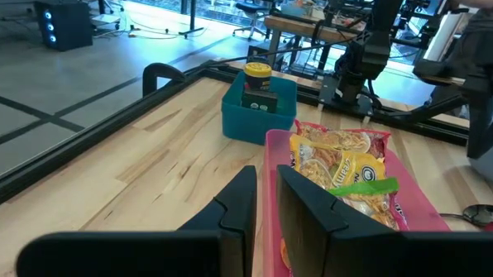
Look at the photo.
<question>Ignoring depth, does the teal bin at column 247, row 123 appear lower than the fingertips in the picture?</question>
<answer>no</answer>
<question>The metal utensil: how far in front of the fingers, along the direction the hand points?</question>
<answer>~21.3cm</answer>
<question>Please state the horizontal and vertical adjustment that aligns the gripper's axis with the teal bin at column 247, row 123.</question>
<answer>0.7cm to the left, then 8.6cm down</answer>
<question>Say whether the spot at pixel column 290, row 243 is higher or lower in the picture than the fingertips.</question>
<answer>lower</answer>
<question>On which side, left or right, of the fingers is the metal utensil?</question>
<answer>right</answer>
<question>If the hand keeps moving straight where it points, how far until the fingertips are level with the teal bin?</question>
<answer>~33.0cm</answer>
